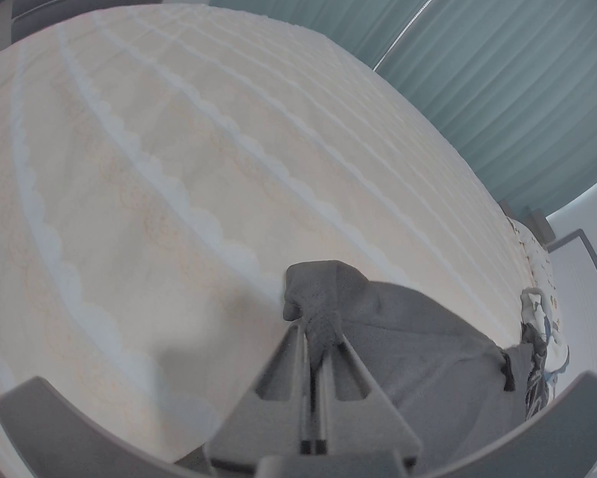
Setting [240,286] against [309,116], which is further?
[309,116]

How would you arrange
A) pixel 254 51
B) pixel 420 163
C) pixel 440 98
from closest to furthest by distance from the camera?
pixel 254 51 → pixel 420 163 → pixel 440 98

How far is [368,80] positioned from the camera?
49.8 centimetres

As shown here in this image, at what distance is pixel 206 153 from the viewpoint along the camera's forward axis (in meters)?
0.128

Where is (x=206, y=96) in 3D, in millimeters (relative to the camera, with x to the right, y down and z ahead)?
(-89, -132, 151)

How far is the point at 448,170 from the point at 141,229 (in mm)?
625

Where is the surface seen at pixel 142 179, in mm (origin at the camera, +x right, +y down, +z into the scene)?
(-96, -34, 100)

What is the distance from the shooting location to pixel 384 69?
906 mm

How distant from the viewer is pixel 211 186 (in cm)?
12.0

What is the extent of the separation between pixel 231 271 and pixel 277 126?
5.76 inches

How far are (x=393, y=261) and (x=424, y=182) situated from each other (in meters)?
0.208

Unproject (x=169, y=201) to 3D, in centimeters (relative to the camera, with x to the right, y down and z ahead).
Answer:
(-7.6, -2.1, 10.4)

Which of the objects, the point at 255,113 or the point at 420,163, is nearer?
the point at 255,113

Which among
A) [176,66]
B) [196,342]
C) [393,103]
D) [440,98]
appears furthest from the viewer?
[440,98]

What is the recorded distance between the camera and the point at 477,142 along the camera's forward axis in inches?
34.94

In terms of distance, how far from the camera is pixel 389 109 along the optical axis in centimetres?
42.4

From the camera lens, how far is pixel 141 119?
11.2 centimetres

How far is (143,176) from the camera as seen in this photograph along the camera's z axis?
101 millimetres

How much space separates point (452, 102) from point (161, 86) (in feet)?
4.757

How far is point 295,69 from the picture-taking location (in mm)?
268

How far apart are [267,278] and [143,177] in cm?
9.8

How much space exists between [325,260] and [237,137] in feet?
0.394

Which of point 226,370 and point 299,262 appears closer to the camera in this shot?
point 226,370
